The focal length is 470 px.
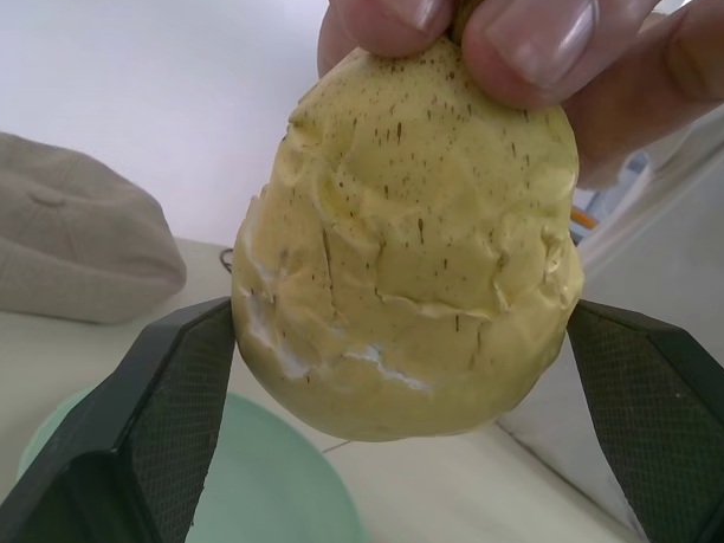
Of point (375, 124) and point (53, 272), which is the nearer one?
point (375, 124)

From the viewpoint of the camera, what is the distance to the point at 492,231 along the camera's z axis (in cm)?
7.3

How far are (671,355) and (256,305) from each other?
0.069 m

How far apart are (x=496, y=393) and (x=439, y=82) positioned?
52 millimetres

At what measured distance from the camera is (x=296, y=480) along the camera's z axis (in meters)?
0.316

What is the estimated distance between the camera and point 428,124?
7.2cm

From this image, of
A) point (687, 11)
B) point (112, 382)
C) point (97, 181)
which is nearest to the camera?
point (112, 382)

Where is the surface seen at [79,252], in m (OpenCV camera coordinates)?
(-0.224, -0.015, 0.368)

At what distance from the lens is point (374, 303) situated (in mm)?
74

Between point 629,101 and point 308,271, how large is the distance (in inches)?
3.28

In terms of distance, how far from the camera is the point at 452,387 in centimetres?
7.8

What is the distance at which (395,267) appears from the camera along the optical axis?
0.237ft

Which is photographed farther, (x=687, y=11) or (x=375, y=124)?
(x=687, y=11)

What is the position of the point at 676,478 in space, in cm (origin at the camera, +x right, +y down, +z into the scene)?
(4.6, 3.0, 6.7)

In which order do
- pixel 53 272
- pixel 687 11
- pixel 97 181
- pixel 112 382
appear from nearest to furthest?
1. pixel 112 382
2. pixel 687 11
3. pixel 53 272
4. pixel 97 181

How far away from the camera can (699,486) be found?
6.3 centimetres

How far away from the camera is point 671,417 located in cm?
6.9

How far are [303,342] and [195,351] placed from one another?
0.018m

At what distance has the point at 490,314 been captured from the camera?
75 mm

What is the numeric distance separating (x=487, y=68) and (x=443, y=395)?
5.2 cm

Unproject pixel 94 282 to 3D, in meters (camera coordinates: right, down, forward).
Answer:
(-0.206, 0.008, 0.358)

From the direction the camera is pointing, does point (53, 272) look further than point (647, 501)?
Yes
